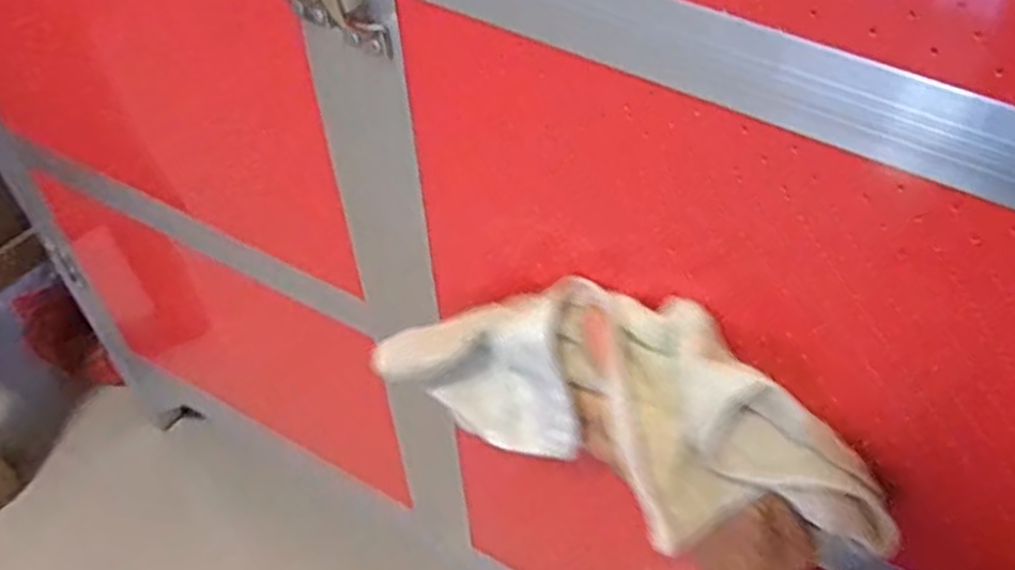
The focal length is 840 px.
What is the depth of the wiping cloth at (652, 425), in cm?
35.8
